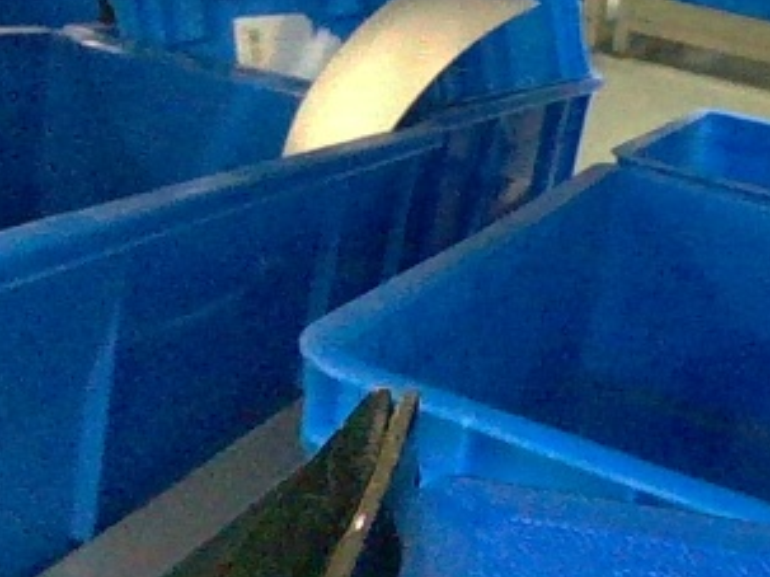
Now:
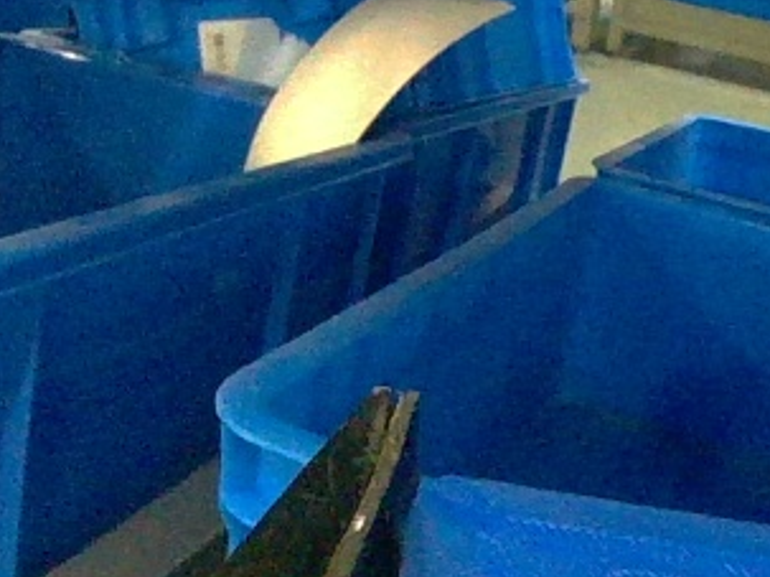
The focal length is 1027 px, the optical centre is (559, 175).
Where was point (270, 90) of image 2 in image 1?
[304, 82]
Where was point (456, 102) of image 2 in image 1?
[480, 95]
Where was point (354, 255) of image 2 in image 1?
[389, 235]
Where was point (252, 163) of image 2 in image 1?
[290, 150]
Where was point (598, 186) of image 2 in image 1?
[618, 173]
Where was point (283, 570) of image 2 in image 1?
on the gripper
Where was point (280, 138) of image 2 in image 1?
[317, 126]
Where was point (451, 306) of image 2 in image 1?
[490, 275]
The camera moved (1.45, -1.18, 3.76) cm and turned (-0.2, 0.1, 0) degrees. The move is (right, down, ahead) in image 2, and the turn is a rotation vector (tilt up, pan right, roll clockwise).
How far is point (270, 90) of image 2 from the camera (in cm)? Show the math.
Same point in image 1: (304, 82)
Lens distortion: small
Corrected for the turn = (304, 82) rotated by (0.2, -0.1, 0) degrees = (302, 78)
Shift in x = 302 - 270 = 32 px
Pixels from centre = 302 - 559 = -257 px
Depth = (focal length * move right - pixels from centre * move ahead) / shift = (1027 * 1.45 - (-257) * 3.76) / 32 = (1489.15 - (-966.32)) / 32 = 2455.47 / 32 = 76.7 cm
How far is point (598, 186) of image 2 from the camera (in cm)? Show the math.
Same point in image 1: (618, 173)
Lens distortion: small
Corrected for the turn = (618, 173) rotated by (0.2, -0.1, 0) degrees = (616, 169)
Shift in x = 616 - 598 = 18 px
Pixels from centre = 616 - 559 = 57 px
Depth = (focal length * move right - pixels from centre * move ahead) / shift = (1027 * 1.45 - 57 * 3.76) / 18 = (1489.15 - 214.32) / 18 = 1274.83 / 18 = 70.8 cm
